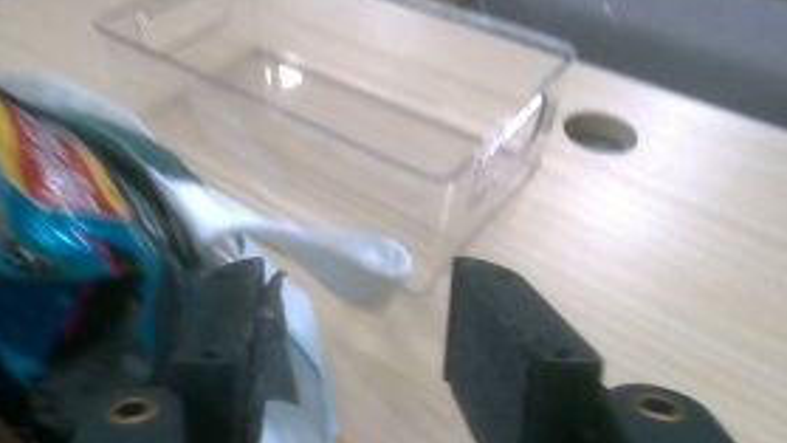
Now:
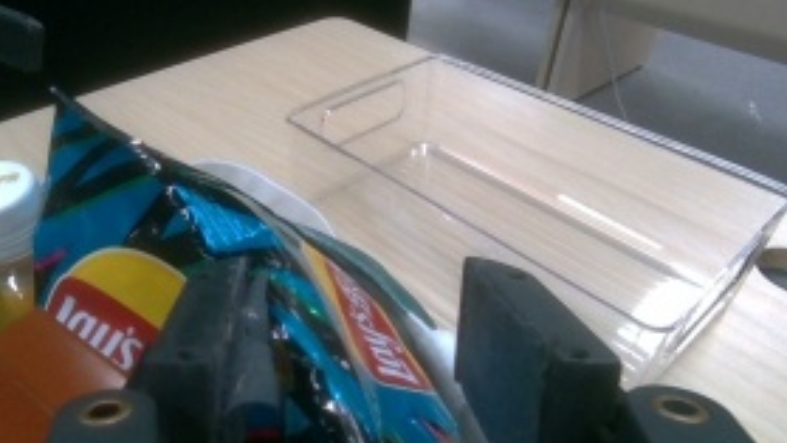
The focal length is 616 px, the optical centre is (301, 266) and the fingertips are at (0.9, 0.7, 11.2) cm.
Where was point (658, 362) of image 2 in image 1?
[463, 220]
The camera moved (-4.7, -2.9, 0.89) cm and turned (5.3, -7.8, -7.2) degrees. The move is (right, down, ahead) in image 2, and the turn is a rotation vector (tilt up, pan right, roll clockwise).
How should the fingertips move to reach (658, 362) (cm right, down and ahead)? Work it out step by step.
Same point in image 1: (463, 220)
Lens distortion: small
With the camera's turn undone = (463, 220) rotated by (-5.3, 7.8, 7.2) degrees = (557, 303)
Shift in x = 557 − 658 = -101 px
Pixels from centre = 557 − 301 = 256 px
Depth = (focal length × move right − pixels from centre × move ahead) / shift = (616 × (-4.7) − 256 × 0.89) / (-101) = (-2895.2 − 227.84) / (-101) = -3123.04 / (-101) = 30.9 cm
Right of the camera ≈ 18.0 cm
Down from the camera ≈ 4.9 cm
From the fingertips = (right, down, depth) − fingertips = (18.0, 4.9, 30.9) − (0.9, 0.7, 11.2) = (17.1, 4.2, 19.7) cm
Between the fingers? no
